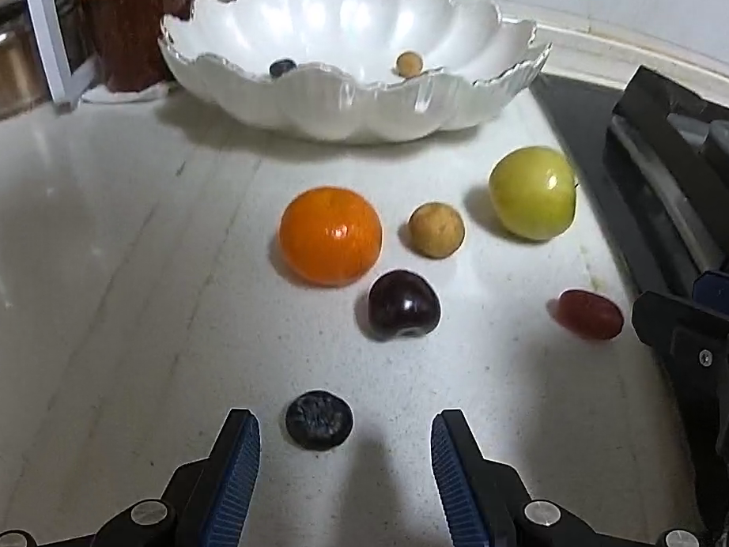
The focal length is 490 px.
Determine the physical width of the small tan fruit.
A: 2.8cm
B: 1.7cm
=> A
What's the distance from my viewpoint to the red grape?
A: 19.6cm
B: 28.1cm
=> A
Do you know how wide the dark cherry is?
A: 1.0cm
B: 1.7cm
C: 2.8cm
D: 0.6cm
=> C
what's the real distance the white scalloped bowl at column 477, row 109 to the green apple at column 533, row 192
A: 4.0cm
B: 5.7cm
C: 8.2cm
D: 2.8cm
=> C
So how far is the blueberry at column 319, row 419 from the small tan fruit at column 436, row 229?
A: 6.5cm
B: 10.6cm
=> B
